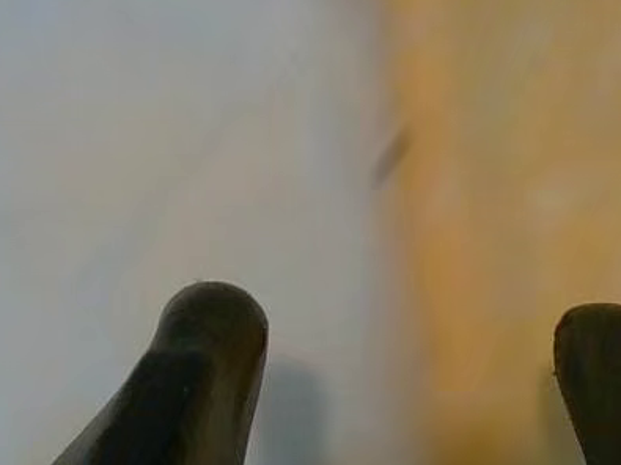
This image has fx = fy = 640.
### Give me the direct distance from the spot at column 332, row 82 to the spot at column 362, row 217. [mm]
About 48 mm.

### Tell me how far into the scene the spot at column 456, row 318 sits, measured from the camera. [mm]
About 139 mm.

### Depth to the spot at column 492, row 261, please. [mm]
About 140 mm.

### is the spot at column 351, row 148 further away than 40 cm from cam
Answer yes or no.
No.

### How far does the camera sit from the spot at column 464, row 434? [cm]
About 12.9 cm.

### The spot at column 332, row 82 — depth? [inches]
About 7.5 in.

